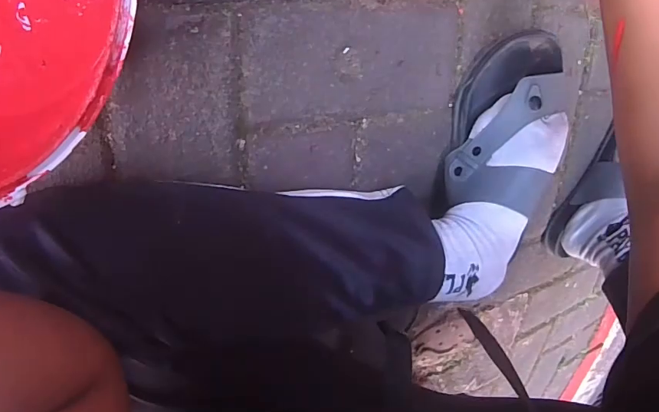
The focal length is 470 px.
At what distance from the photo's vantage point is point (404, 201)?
0.420 meters

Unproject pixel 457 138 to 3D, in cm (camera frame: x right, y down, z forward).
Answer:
(12.9, -6.6, 46.1)

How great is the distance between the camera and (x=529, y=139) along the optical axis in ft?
1.382

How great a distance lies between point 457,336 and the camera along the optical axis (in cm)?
69.3

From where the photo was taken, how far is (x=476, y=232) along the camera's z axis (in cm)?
41.3

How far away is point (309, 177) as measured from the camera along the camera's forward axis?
1.410ft

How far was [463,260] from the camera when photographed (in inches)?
16.20

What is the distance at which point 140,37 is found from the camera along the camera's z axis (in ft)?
1.030

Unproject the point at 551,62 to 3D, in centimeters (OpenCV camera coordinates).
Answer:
(22.3, -13.4, 41.7)

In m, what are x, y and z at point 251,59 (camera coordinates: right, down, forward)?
(-0.061, -0.114, 0.353)

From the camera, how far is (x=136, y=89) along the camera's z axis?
331 mm

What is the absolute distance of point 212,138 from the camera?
375 mm

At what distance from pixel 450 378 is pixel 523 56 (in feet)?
1.782
